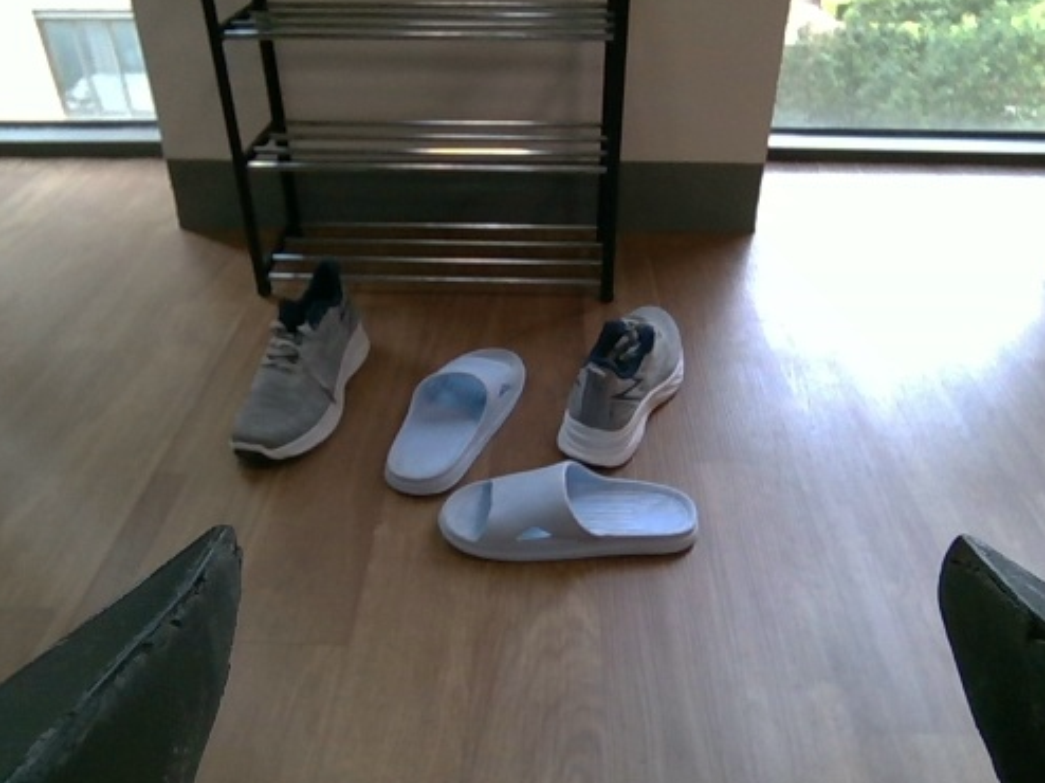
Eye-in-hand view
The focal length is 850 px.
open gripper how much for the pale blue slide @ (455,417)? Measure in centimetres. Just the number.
10.7
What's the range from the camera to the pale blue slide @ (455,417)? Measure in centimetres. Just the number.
92.7
